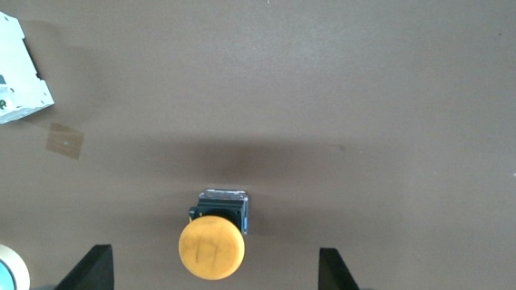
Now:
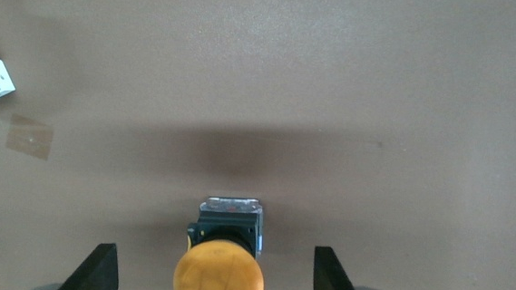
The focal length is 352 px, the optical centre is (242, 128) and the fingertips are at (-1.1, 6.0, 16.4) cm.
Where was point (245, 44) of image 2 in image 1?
[235, 69]
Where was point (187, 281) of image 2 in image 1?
[188, 244]
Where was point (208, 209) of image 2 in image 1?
[205, 197]
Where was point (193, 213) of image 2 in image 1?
[194, 201]
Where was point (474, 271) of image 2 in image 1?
[418, 249]
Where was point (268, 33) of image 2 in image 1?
[253, 61]
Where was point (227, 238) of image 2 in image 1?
[218, 215]
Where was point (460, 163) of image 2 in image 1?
[405, 162]
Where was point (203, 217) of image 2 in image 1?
[201, 203]
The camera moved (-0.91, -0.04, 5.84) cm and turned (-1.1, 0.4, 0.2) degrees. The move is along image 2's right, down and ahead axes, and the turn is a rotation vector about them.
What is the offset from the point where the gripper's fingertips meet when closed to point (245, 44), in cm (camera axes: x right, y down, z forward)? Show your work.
Match in image 1: (235, 69)
Lens distortion: small
With the camera's turn undone = (235, 69) rotated by (1.1, -0.4, -0.2) degrees = (232, 62)
Parallax in y = 62 − 44 = 18 px
Pixels from centre = 62 − 128 = -66 px
Depth = (focal length × move down − pixels from centre × move ahead) / parallax = (352 × (-0.04) − (-66) × 5.84) / 18 = (-14.08 − (-385.44)) / 18 = 371.36 / 18 = 20.6 cm
Right of the camera = (x − centre x) × depth / focal length = (245 − 242) × 20.6 / 352 = 0.2 cm
Down from the camera = (y − centre y) × depth / focal length = (44 − 128) × 20.6 / 352 = -4.9 cm
Offset = (right, down, depth) − fingertips = (0.2, -4.9, 20.6) − (-1.1, 6.0, 16.4) = (1.3, -10.9, 4.2) cm
If I closed now, would that point be between the fingertips? no
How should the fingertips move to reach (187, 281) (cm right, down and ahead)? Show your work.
Match in image 1: (188, 244)
Lens distortion: small
With the camera's turn undone = (188, 244) rotated by (1.1, -0.4, -0.2) degrees = (186, 237)
Parallax in y = 237 − 281 = -44 px
Pixels from centre = 237 − 128 = 109 px
Depth = (focal length × move down − pixels from centre × move ahead) / parallax = (352 × (-0.04) − 109 × 5.84) / (-44) = (-14.08 − 636.56) / (-44) = -650.64 / (-44) = 14.8 cm
Right of the camera = (x − centre x) × depth / focal length = (187 − 242) × 14.8 / 352 = -2.3 cm
Down from the camera = (y − centre y) × depth / focal length = (281 − 128) × 14.8 / 352 = 6.4 cm
Offset = (right, down, depth) − fingertips = (-2.3, 6.4, 14.8) − (-1.1, 6.0, 16.4) = (-1.2, 0.4, -1.6) cm
If I closed now, would that point be between the fingertips? yes
